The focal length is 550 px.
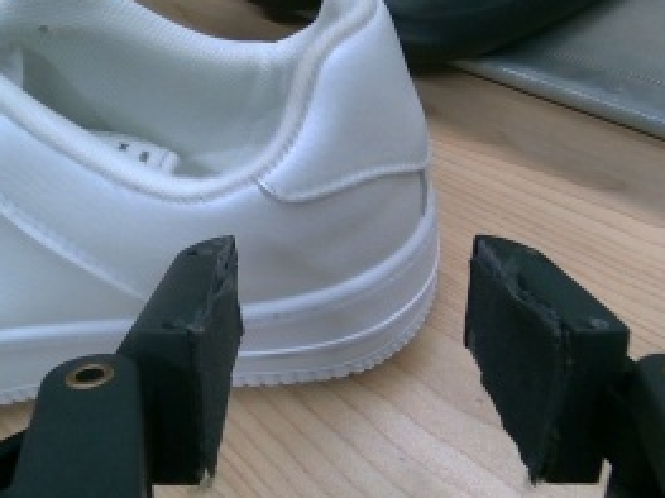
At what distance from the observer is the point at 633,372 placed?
0.072 meters

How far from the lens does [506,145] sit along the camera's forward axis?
0.237 meters

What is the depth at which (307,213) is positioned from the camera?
140 millimetres

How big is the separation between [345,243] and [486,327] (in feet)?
0.202

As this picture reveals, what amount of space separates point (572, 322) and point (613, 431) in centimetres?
1.5

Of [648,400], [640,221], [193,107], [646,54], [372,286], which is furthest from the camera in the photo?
[646,54]

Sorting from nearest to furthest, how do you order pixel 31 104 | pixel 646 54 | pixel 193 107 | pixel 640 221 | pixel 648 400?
pixel 648 400
pixel 31 104
pixel 193 107
pixel 640 221
pixel 646 54

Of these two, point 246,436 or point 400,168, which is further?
point 246,436

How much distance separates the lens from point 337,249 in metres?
0.152

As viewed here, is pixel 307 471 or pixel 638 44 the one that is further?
pixel 638 44

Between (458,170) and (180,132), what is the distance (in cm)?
11.3

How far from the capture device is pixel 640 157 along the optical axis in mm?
225

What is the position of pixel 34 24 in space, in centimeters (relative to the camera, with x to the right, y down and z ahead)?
(-8.7, -6.6, 15.7)

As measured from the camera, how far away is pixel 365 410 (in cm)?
17.6

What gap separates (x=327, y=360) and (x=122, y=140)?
0.343ft

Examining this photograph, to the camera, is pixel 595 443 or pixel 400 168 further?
pixel 400 168

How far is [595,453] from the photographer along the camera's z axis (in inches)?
3.09

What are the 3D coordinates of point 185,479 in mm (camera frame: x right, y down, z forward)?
(-19, 30, 70)

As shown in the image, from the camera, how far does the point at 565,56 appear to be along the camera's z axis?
25.8 cm

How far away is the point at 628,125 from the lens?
233 millimetres

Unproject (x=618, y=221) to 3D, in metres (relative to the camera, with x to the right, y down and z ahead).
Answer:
(0.106, -0.010, 0.207)

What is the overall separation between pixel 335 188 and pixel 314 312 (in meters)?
0.038

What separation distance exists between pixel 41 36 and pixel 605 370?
17.1cm
